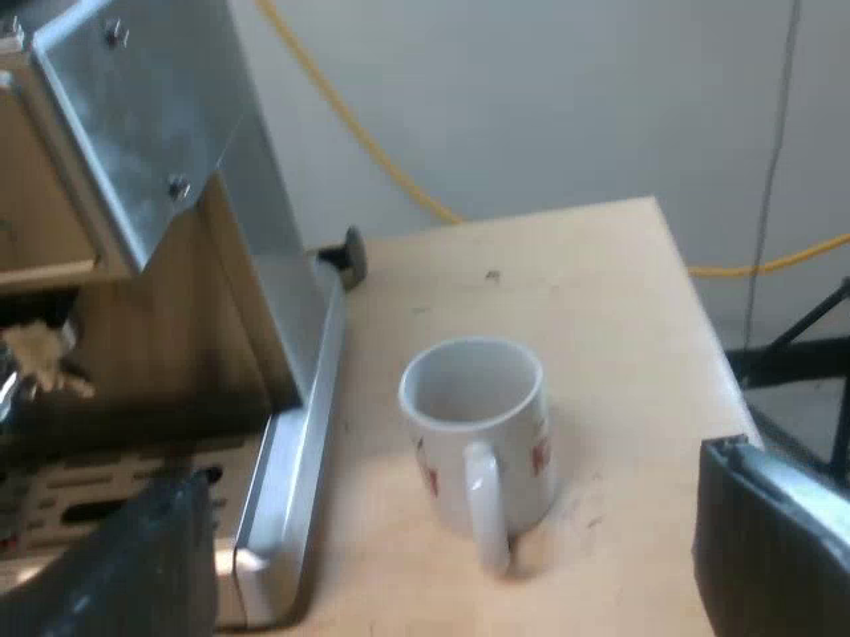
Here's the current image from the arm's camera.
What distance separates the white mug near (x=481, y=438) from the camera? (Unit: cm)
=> 42.7 centimeters or so.
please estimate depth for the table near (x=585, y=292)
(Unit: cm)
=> The table near (x=585, y=292) sits about 66.7 centimeters away.
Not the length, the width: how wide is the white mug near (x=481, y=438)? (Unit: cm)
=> About 7.5 centimeters, judging by the image.
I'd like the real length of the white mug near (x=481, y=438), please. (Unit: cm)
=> Maybe 13.8 centimeters.
